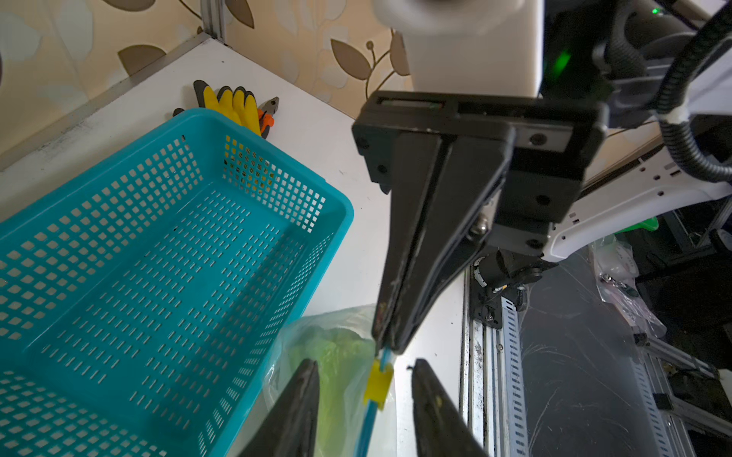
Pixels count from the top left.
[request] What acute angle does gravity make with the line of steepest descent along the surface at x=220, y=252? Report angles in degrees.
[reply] 88
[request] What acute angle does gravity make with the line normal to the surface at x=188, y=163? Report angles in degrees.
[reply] 76
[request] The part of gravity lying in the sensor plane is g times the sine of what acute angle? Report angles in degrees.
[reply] 37
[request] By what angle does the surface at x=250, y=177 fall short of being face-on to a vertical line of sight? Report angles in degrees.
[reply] 76
